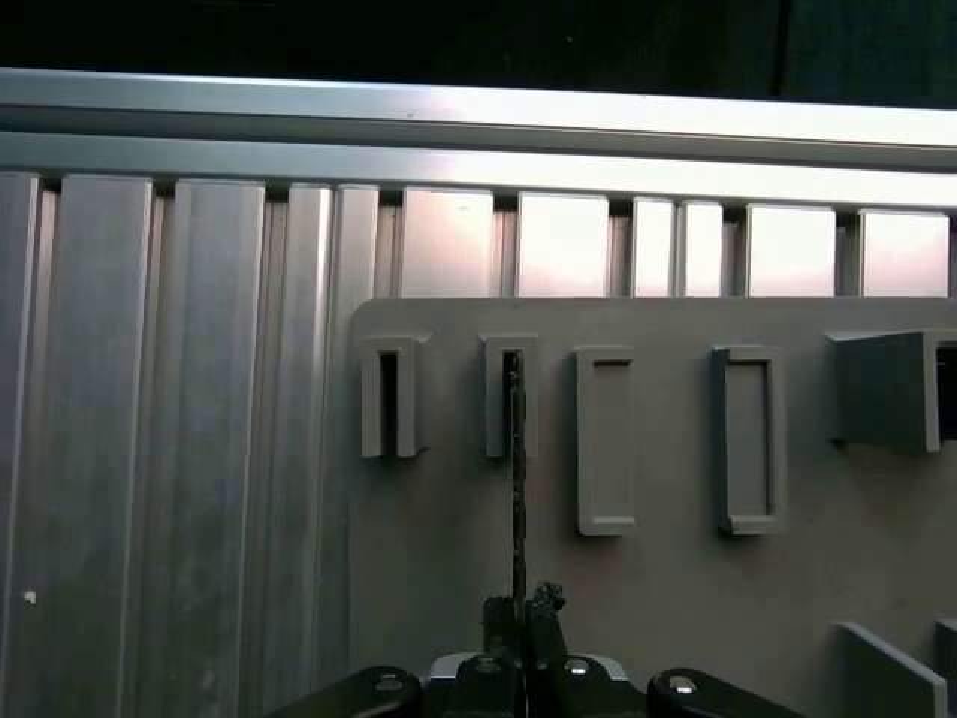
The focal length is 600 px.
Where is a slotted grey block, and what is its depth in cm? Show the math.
Position in the image: (749, 373)
Opposite edges: (748, 345), (752, 532)
Size in pixels = sqrt((752 - 748)^2 + (532 - 345)^2) = 187 px
Physical size ≈ 5.8 cm
Distance = focal length * physical size / size in pixels = 600 * 5.8 / 187 = 18.6 cm
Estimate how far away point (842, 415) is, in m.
0.192
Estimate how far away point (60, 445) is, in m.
0.198
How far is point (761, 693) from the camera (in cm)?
19.3
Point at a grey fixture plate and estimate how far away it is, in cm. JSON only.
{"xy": [676, 591], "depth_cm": 19.4}
